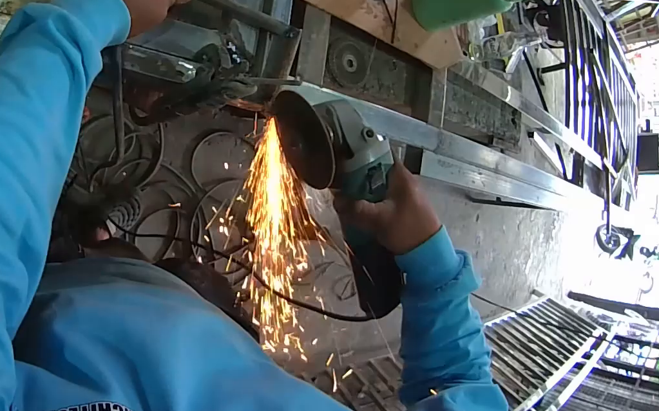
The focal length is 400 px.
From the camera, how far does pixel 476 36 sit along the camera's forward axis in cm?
89.2

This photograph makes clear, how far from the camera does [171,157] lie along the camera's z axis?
1147 millimetres

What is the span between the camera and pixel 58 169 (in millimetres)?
238

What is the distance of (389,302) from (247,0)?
375mm

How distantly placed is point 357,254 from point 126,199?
2.861ft

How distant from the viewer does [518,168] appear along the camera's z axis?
956 mm

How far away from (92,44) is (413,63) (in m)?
0.668

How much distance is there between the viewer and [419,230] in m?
0.397

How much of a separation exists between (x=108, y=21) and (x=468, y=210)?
198.6 cm

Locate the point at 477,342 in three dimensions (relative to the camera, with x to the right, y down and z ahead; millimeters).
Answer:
(177, 159, 415)

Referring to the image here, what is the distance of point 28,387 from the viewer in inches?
6.63

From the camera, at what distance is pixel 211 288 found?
1.583 ft

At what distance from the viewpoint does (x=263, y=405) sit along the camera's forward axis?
0.814 ft

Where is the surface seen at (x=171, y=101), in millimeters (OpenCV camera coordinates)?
(-157, -104, 364)

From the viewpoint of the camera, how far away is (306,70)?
57.5 centimetres

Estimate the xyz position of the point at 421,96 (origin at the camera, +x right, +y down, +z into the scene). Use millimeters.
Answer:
(202, -215, 801)

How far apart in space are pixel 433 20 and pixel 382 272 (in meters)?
0.496
